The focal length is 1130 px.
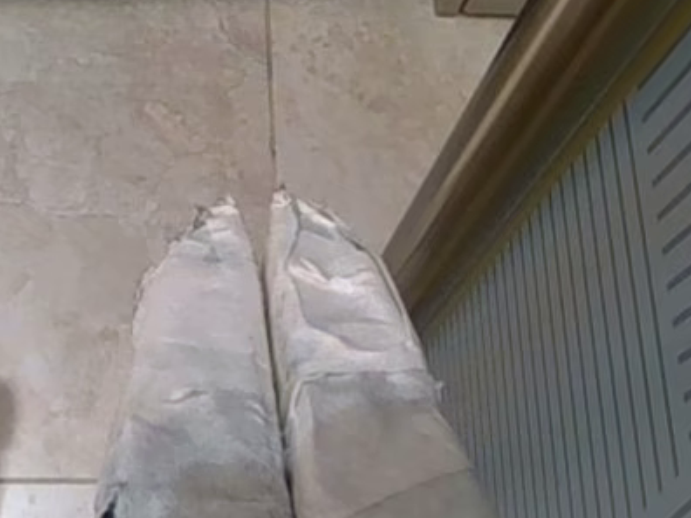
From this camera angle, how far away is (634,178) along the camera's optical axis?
38.5 centimetres

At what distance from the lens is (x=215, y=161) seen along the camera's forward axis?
0.852m

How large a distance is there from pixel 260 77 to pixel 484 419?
44.3 centimetres

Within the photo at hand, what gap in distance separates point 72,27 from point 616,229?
591 mm

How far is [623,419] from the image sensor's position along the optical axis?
385 mm

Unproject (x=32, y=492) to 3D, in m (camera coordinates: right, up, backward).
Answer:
(-0.213, -0.158, -0.736)

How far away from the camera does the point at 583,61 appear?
9.83 inches

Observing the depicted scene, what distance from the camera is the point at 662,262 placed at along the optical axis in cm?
36.4

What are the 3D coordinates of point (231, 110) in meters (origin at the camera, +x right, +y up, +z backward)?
(-0.092, 0.115, -0.871)

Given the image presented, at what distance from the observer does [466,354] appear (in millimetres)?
555

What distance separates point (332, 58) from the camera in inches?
35.60

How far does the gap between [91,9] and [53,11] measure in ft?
0.100

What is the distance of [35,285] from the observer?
788mm

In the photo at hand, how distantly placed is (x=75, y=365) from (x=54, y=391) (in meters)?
0.024

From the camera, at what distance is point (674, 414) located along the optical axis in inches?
13.90

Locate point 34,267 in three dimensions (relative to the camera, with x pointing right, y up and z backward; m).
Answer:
(-0.228, -0.005, -0.793)
